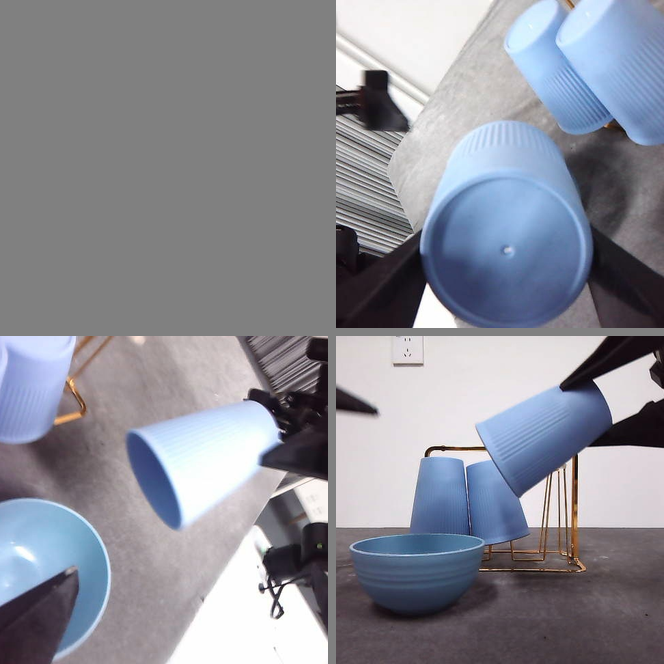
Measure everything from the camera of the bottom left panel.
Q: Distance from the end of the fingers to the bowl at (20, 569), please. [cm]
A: It measures 21 centimeters.
